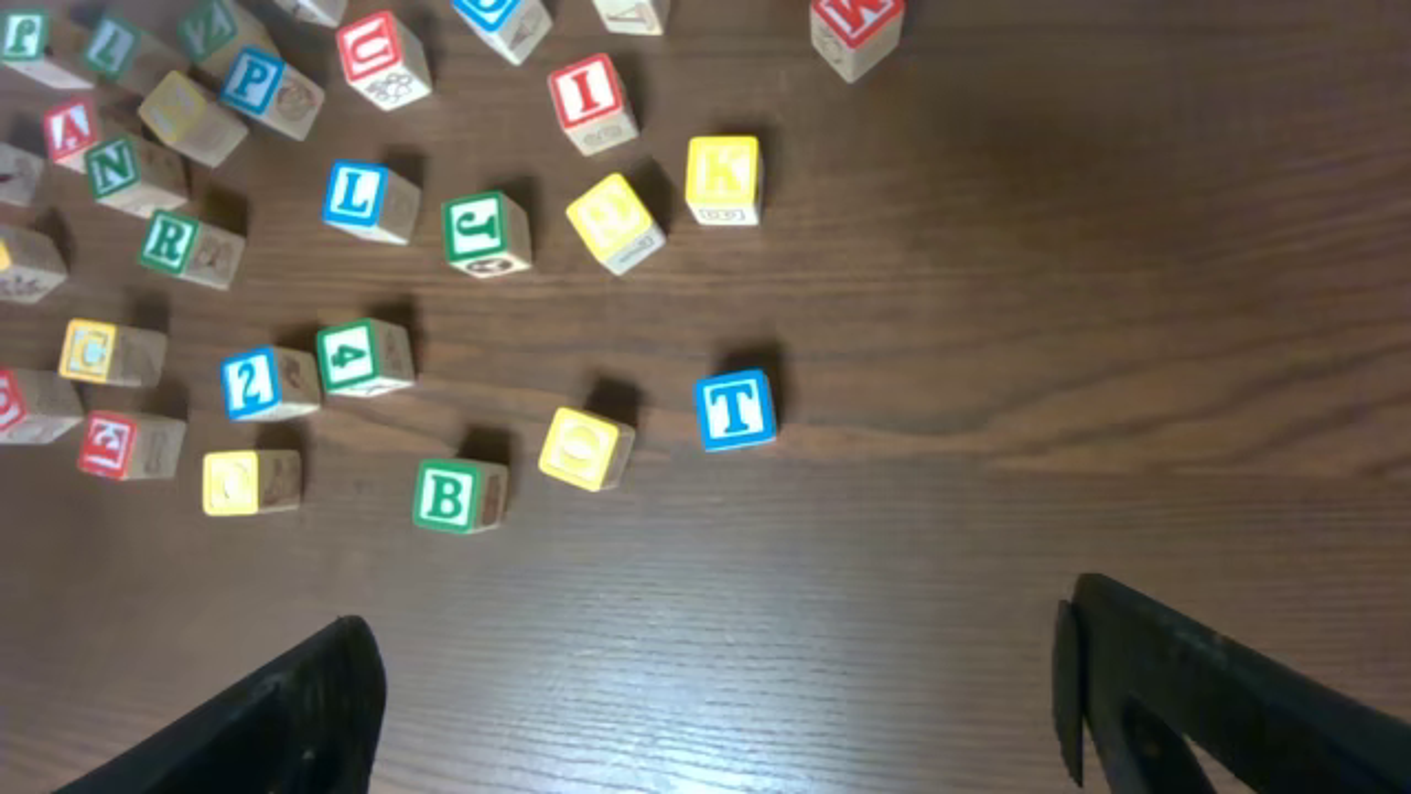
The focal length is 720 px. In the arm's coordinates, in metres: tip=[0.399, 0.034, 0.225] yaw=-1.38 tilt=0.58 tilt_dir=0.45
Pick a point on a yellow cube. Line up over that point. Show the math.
Yellow cube: at (585, 453)
Going straight down, the gripper lands at: (786, 536)
Offset right in the picture ≈ -0.085 m
Offset up in the picture ≈ 0.036 m
Picture right, in the arm's axes = (cos(yaw), sin(yaw)) = (cos(-1.38), sin(-1.38)) = (0.190, -0.982)
Picture up, in the arm's axes = (-sin(yaw), cos(yaw)) = (0.982, 0.190)
Move = offset right · picture right + offset up · picture up = -0.085 · (0.190, -0.982) + 0.036 · (0.982, 0.190) = (0.019, 0.090) m
Target = tip + move = (0.399, 0.034) + (0.019, 0.090) = (0.418, 0.124) m
Distance to move = √(0.019² + 0.090²) = 0.092 m
Lined up before the move (within 0.02 m)? 0.092 ≥ 0.02, so no
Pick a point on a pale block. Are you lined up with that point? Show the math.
Pale block: at (40, 409)
Going straight down, the gripper lands at: (786, 536)
Offset right in the picture ≈ -0.387 m
Offset up in the picture ≈ 0.058 m
Picture right, in the arm's axes = (cos(yaw), sin(yaw)) = (cos(-1.38), sin(-1.38)) = (0.190, -0.982)
Picture up, in the arm's axes = (-sin(yaw), cos(yaw)) = (0.982, 0.190)
Move = offset right · picture right + offset up · picture up = -0.387 · (0.190, -0.982) + 0.058 · (0.982, 0.190) = (-0.017, 0.391) m
Target = tip + move = (0.399, 0.034) + (-0.017, 0.391) = (0.382, 0.425) m
Distance to move = √((-0.017)² + 0.391²) = 0.391 m
Lined up (within 0.02 m)? 0.391 ≥ 0.02, so no
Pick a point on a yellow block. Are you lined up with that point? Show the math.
Yellow block: at (609, 217)
Going straight down, the gripper lands at: (786, 536)
Offset right in the picture ≈ -0.075 m
Offset up in the picture ≈ 0.141 m
Picture right, in the arm's axes = (cos(yaw), sin(yaw)) = (cos(-1.38), sin(-1.38)) = (0.190, -0.982)
Picture up, in the arm's axes = (-sin(yaw), cos(yaw)) = (0.982, 0.190)
Move = offset right · picture right + offset up · picture up = -0.075 · (0.190, -0.982) + 0.141 · (0.982, 0.190) = (0.124, 0.100) m
Target = tip + move = (0.399, 0.034) + (0.124, 0.100) = (0.523, 0.134) m
Distance to move = √(0.124² + 0.100²) = 0.159 m
Lined up (within 0.02 m)? 0.159 ≥ 0.02, so no
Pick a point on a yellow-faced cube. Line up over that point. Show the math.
Yellow-faced cube: at (722, 162)
Going straight down, the gripper lands at: (786, 536)
Offset right in the picture ≈ -0.025 m
Offset up in the picture ≈ 0.162 m
Picture right, in the arm's axes = (cos(yaw), sin(yaw)) = (cos(-1.38), sin(-1.38)) = (0.190, -0.982)
Picture up, in the arm's axes = (-sin(yaw), cos(yaw)) = (0.982, 0.190)
Move = offset right · picture right + offset up · picture up = -0.025 · (0.190, -0.982) + 0.162 · (0.982, 0.190) = (0.154, 0.055) m
Target = tip + move = (0.399, 0.034) + (0.154, 0.055) = (0.553, 0.089) m
Distance to move = √(0.154² + 0.055²) = 0.164 m
Lined up before the move (within 0.02 m)? 0.164 ≥ 0.02, so no
